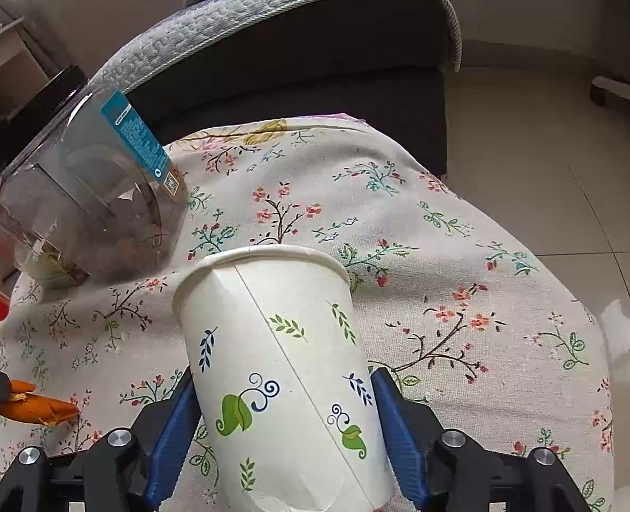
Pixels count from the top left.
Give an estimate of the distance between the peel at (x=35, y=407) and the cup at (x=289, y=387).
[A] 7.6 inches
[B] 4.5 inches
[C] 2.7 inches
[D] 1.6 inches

[A]

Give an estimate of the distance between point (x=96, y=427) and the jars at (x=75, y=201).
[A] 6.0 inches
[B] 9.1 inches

[A]

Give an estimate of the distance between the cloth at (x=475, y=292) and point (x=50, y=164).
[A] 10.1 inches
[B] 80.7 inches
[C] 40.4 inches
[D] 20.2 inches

[A]

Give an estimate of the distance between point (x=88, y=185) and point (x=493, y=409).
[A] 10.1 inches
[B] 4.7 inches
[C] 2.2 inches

[A]

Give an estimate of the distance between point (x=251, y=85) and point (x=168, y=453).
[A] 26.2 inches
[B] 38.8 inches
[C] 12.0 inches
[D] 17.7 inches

[D]

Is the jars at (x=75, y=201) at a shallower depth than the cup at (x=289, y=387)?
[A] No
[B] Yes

[A]

